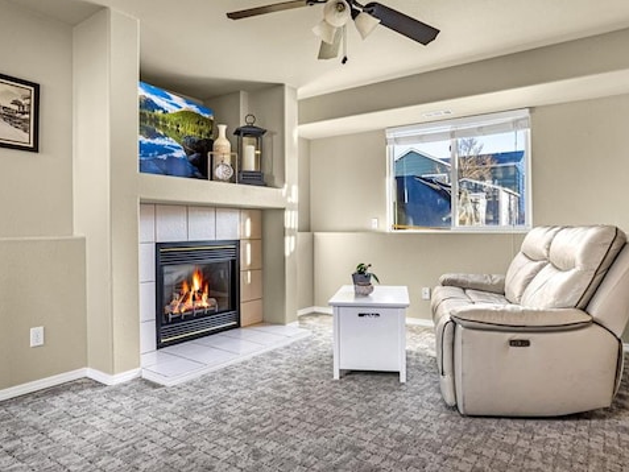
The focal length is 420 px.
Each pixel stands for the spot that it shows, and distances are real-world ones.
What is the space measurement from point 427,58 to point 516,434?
2.95 m

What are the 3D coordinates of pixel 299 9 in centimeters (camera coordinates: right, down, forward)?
(-9, -149, 277)

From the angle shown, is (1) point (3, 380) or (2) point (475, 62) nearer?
(1) point (3, 380)

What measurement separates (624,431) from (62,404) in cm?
307

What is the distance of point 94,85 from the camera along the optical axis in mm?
2906

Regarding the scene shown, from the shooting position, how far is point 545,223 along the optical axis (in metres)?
3.89

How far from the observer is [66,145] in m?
3.01

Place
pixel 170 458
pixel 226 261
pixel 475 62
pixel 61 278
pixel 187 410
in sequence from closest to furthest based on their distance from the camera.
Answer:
1. pixel 170 458
2. pixel 187 410
3. pixel 61 278
4. pixel 475 62
5. pixel 226 261

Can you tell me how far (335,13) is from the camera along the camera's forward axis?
2.17 metres

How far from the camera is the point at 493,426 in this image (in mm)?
2142

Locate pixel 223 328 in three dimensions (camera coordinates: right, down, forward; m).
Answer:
(-0.88, 0.91, 4.21)

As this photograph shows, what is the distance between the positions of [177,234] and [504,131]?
3282mm

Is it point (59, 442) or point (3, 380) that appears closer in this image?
point (59, 442)

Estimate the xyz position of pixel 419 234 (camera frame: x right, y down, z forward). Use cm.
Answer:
(113, -2, 445)

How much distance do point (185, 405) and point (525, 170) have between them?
3565mm

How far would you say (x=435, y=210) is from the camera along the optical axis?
15.0ft

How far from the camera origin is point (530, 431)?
208 centimetres

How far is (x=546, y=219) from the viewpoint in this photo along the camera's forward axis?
3.88 m

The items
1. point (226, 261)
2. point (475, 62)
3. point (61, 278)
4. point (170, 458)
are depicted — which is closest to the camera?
point (170, 458)

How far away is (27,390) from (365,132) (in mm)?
3945

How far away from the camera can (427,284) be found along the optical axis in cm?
441

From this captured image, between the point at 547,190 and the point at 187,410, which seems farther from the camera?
the point at 547,190

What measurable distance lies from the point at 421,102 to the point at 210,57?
1.92 metres
